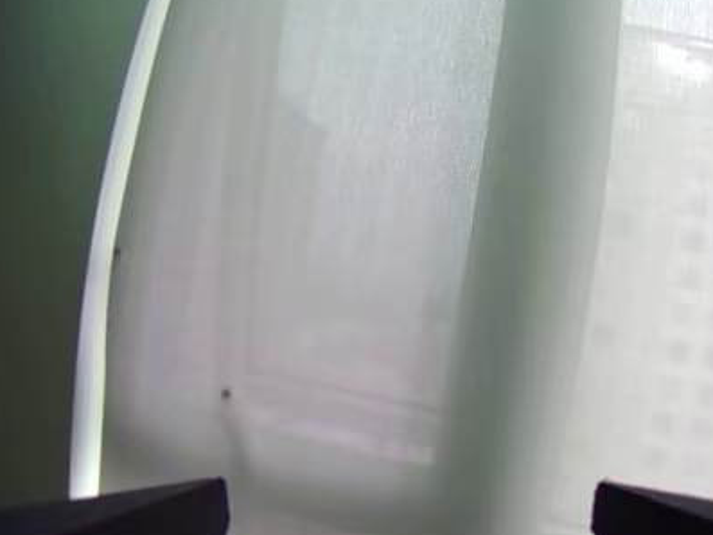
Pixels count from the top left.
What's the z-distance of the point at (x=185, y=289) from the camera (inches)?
Approximately 29 in.
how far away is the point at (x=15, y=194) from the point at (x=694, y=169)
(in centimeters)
My estimate is 93 cm.
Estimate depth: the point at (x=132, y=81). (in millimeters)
Depth: 808 mm.
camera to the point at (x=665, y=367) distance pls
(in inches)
Roughly 22 in from the viewpoint.
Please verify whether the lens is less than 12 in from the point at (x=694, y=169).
No
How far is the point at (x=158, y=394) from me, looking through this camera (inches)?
29 in, roughly.
